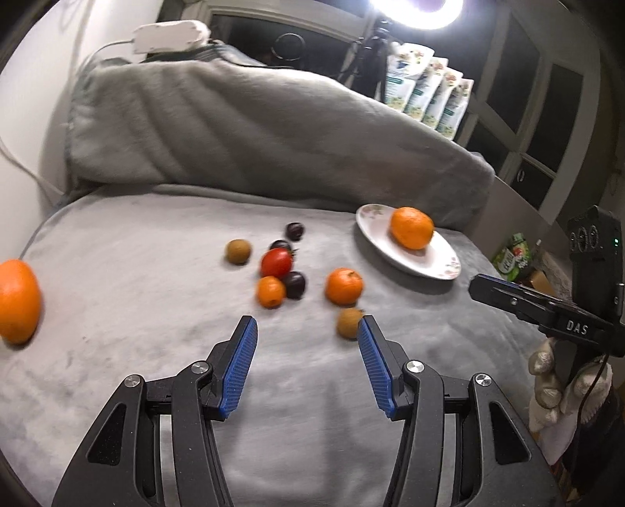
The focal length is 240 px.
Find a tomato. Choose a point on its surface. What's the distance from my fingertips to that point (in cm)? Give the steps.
Where the fingertips would meet: pixel (307, 321), depth ≈ 13.1 cm
Tomato: pixel (276, 263), depth ≈ 22.6 cm
Forward = object depth - fingertip depth = 22.6 - 13.1 = 9.5 cm
Right of the fingertips ≈ -2.9 cm
Down from the fingertips ≈ -3.1 cm
Distance = √(forward² + right² + down²) = √(9.5² + (-2.9)² + (-3.1)²) = 10.4 cm
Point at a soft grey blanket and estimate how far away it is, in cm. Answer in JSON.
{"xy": [213, 122], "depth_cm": 25.1}
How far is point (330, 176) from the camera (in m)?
0.34
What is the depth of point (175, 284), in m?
0.20
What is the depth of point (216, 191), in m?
0.32
